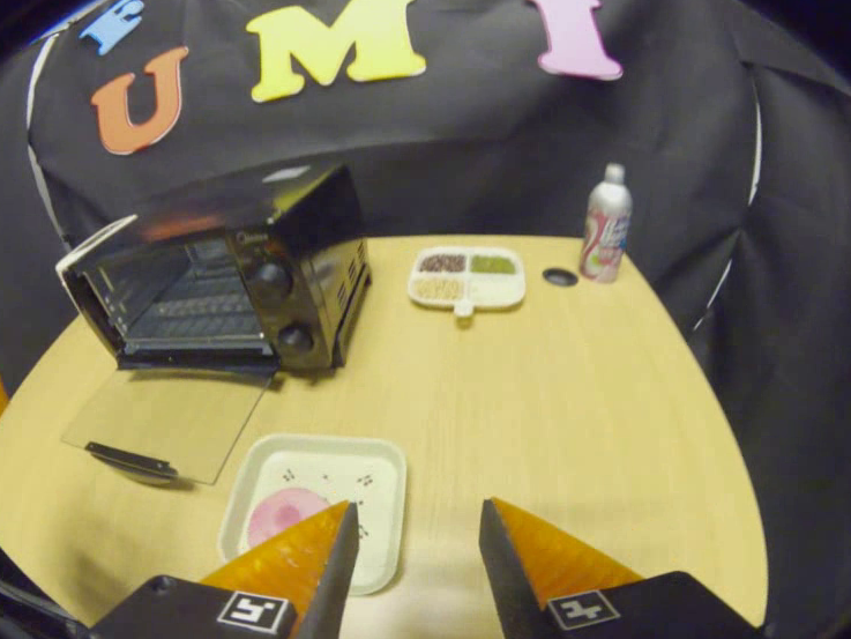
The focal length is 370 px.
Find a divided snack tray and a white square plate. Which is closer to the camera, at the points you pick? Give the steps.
Divided snack tray: pixel (467, 277), depth ≈ 49.0 cm
White square plate: pixel (364, 483), depth ≈ 29.3 cm
Compare the depths: 29.3 < 49.0
Answer: white square plate
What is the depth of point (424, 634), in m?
0.19
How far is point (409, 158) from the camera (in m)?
0.61
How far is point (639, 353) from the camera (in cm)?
37.7
